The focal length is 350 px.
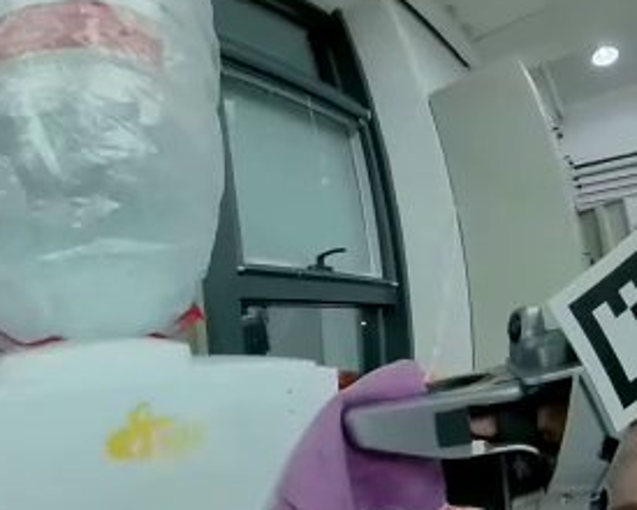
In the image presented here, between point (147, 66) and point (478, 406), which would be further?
point (147, 66)

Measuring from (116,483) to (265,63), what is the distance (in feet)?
4.689

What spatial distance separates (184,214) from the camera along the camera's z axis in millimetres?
243

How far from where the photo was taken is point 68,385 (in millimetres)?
114

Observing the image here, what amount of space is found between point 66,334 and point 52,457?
11.8 cm

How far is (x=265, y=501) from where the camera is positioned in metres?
0.176

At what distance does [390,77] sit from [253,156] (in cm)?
88.2

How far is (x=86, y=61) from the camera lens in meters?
0.200

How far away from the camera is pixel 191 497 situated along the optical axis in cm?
14.0

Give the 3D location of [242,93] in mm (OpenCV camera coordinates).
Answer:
(-239, -593, 1296)

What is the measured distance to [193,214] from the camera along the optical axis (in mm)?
253

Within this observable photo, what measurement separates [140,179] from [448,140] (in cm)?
151.9

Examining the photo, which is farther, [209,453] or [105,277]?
[105,277]

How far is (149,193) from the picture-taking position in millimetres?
216

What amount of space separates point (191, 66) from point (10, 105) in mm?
155

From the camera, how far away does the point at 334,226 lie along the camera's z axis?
4.740ft

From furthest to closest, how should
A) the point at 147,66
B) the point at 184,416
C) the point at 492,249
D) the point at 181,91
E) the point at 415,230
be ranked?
1. the point at 415,230
2. the point at 492,249
3. the point at 181,91
4. the point at 147,66
5. the point at 184,416

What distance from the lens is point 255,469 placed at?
0.578ft

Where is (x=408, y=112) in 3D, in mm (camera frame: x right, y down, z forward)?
(403, -614, 1643)

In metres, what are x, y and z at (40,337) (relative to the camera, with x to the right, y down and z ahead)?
(-0.183, 0.045, 0.181)

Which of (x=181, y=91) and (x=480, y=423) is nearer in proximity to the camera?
(x=480, y=423)

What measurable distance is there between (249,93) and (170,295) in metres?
1.248

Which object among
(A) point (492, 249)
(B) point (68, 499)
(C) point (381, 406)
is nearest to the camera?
(B) point (68, 499)
